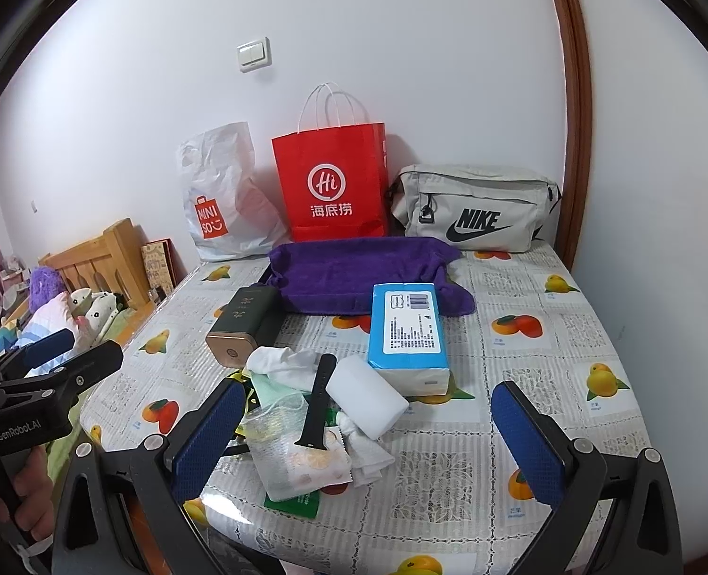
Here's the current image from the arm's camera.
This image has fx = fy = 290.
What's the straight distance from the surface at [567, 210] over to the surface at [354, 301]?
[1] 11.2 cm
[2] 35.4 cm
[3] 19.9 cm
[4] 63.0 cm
[4]
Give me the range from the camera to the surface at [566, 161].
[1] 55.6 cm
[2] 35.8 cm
[1]
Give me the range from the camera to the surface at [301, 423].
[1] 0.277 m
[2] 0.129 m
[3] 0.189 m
[1]
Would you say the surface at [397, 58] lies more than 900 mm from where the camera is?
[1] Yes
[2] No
[2]
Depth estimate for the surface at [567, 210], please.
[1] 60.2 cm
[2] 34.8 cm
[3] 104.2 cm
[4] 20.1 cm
[1]
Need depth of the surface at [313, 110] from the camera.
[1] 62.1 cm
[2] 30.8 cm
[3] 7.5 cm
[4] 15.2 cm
[1]
